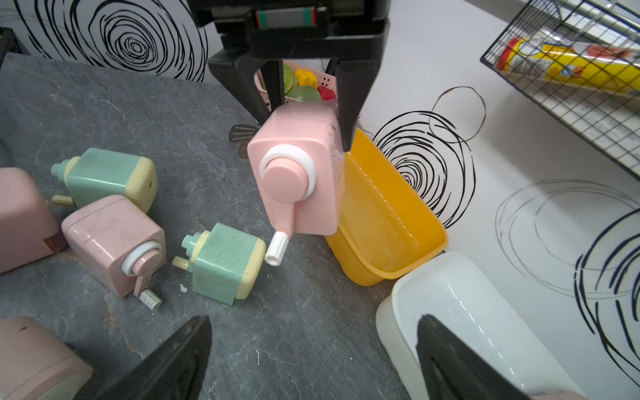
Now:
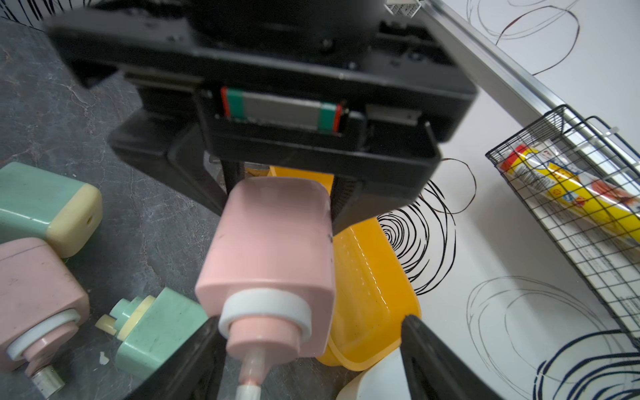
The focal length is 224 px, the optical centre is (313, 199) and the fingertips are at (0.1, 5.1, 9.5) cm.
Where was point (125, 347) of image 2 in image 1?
[198, 261]
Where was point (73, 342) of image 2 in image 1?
[159, 277]
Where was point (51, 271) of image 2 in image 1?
[136, 213]
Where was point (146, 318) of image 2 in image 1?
[209, 241]
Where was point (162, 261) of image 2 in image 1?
[209, 220]
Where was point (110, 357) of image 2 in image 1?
[187, 287]
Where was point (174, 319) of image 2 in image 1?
[229, 241]
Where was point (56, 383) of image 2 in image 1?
[155, 298]
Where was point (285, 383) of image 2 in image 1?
[329, 302]
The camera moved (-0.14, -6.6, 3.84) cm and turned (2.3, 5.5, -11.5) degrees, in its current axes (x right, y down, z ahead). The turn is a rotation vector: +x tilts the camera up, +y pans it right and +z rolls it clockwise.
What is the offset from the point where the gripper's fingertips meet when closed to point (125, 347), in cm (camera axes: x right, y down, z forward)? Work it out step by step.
In image 1: (198, 261)
Lens distortion: small
Corrected for the turn = (198, 261) rotated by (-2.3, -5.5, 11.5) degrees = (156, 246)
Parallax in y = 246 - 347 = -101 px
Pixels from centre = 246 - 199 = 47 px
Depth = (focal length × move down - pixels from centre × move ahead) / parallax = (224 × (-6.6) - 47 × 3.84) / (-101) = (-1478.4 - 180.48) / (-101) = -1658.88 / (-101) = 16.4 cm
Right of the camera ≈ -13.8 cm
Down from the camera ≈ 10.2 cm
From the fingertips = (right, down, depth) - fingertips = (-13.8, 10.2, 16.4) - (0.1, 5.1, 9.5) = (-13.9, 5.1, 6.9) cm
Between the fingers? no
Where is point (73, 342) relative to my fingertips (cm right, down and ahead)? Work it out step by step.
In image 1: (159, 277)
Lens distortion: small
Corrected for the turn = (159, 277) rotated by (-2.3, -5.5, 11.5) degrees = (108, 256)
Parallax in y = 256 - 342 = -86 px
Pixels from centre = 256 - 199 = 57 px
Depth = (focal length × move down - pixels from centre × move ahead) / parallax = (224 × (-6.6) - 57 × 3.84) / (-86) = (-1478.4 - 218.88) / (-86) = -1697.28 / (-86) = 19.7 cm
Right of the camera ≈ -21.2 cm
Down from the camera ≈ 11.8 cm
From the fingertips = (right, down, depth) - fingertips = (-21.2, 11.8, 19.7) - (0.1, 5.1, 9.5) = (-21.3, 6.7, 10.2) cm
Between the fingers? no
